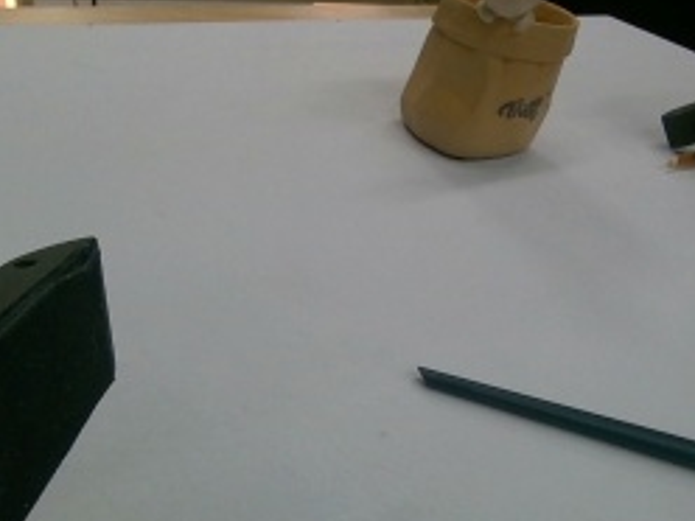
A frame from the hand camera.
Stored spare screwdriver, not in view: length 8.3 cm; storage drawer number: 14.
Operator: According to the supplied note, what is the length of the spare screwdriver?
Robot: 8.3 cm
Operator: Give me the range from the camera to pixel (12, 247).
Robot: 0.214 meters
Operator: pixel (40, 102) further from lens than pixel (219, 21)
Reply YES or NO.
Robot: NO
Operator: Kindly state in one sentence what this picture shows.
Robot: The picture shows a white surface with a tan, sack-shaped pot bearing dark handwriting, a dark teal pencil-like stick in the foreground, a dark green object at the right edge, and a dark gripper finger at the left.
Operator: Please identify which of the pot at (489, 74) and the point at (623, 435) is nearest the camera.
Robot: the point at (623, 435)
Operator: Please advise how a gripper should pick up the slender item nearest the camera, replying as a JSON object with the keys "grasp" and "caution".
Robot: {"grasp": "Close the fingers across its narrow width, near the middle of its length", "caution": "Approach slowly and avoid pressing hard against the surface beneath it"}
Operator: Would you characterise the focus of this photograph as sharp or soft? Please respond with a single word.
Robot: Soft
